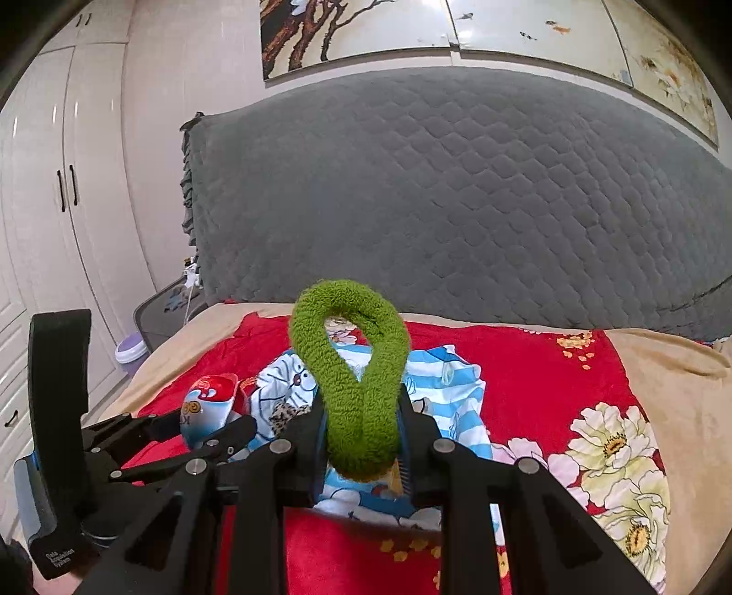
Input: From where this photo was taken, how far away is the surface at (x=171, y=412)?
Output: 6.5 inches
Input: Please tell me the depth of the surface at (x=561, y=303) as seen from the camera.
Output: 20.7 inches
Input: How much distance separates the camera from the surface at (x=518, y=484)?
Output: 2.3 inches
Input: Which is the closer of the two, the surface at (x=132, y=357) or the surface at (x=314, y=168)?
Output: The surface at (x=314, y=168)
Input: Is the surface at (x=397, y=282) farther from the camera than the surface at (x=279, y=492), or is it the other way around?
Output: The surface at (x=397, y=282)
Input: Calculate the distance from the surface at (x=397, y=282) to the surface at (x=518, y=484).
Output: 23.2 inches
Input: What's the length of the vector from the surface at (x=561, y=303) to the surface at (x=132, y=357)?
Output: 62.1 inches
